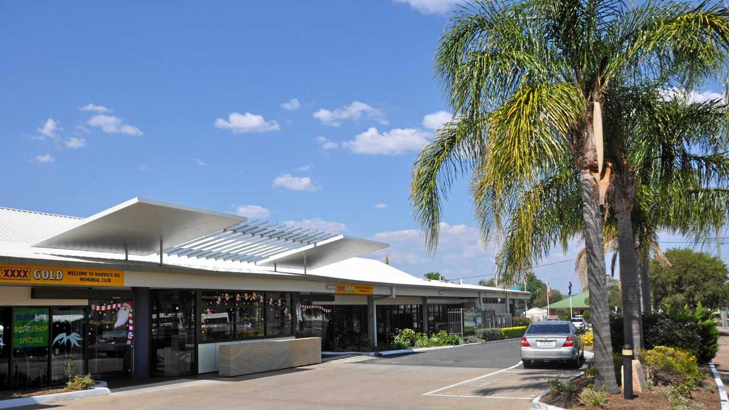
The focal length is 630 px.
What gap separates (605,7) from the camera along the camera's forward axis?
11.7 m

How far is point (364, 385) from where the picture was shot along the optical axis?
55.0 ft

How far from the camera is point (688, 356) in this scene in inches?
607

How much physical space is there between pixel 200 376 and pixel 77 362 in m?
3.84

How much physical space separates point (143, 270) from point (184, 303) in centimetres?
402

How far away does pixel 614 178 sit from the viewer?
1358 cm

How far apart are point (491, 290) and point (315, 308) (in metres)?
19.0

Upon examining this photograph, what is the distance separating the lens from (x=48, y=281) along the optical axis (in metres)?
14.8

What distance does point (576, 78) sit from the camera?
39.4 feet

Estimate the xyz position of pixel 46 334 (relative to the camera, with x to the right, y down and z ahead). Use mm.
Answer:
(-8626, 3512, 17047)

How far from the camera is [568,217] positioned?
1641 cm

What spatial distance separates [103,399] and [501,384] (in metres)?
9.89

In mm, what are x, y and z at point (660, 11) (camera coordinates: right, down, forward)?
(5426, -3552, 11508)

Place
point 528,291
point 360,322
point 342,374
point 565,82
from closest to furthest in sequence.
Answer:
point 565,82, point 342,374, point 360,322, point 528,291

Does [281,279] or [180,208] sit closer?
[180,208]

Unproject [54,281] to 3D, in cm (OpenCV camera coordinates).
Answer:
(-737, 183, 1491)

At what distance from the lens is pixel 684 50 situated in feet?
37.1

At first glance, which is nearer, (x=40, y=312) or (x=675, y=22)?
(x=675, y=22)

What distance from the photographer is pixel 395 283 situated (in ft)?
102

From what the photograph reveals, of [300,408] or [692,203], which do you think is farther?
[692,203]

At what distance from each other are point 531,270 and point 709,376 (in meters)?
6.69

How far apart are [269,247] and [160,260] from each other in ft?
21.5

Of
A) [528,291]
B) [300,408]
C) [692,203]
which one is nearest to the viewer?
[300,408]
